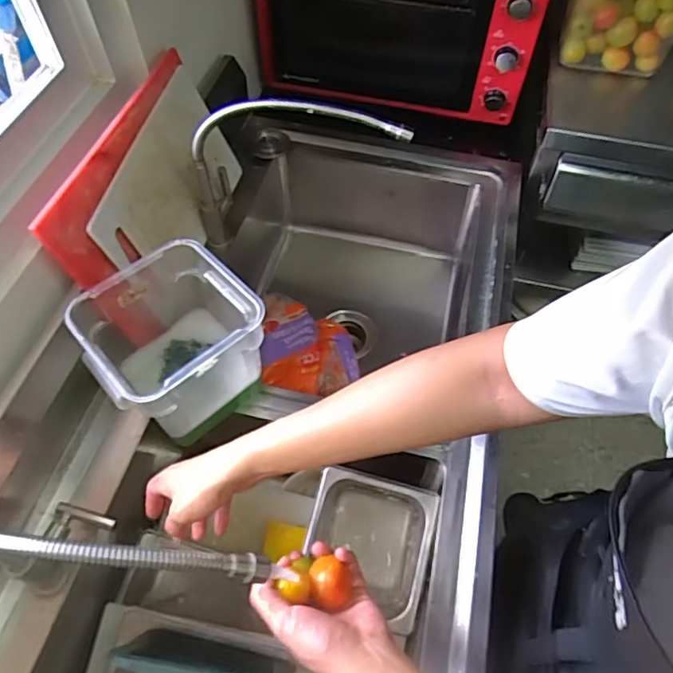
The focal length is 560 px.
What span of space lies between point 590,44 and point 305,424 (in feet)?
2.930

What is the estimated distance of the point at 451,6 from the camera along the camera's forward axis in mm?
1041

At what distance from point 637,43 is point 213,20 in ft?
3.426

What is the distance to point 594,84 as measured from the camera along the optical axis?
98.6 cm

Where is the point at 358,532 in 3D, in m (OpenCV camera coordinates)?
(0.033, 0.278, 0.828)

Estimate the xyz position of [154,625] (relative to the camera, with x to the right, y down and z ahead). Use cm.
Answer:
(-21.8, 34.4, 71.1)

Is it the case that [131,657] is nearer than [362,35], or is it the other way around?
[131,657]

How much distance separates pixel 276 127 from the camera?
1104mm

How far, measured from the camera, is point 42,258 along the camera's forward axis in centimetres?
67.6

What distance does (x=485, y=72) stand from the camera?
3.527 ft

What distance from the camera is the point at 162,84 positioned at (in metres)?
0.823

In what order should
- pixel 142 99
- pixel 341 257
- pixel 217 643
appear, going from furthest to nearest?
pixel 341 257 > pixel 142 99 > pixel 217 643

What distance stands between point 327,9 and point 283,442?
1010 mm

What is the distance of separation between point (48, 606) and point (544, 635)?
0.545m

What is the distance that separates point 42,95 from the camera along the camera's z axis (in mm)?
755

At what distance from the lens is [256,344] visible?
691 mm

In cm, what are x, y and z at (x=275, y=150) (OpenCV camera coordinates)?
(-12.0, -37.0, 107.1)

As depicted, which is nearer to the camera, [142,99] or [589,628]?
[589,628]

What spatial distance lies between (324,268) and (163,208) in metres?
0.443

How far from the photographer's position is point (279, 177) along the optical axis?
112.1 cm

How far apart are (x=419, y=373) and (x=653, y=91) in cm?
90.4

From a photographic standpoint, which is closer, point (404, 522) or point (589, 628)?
point (589, 628)

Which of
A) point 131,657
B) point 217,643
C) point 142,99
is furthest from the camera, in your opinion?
point 142,99
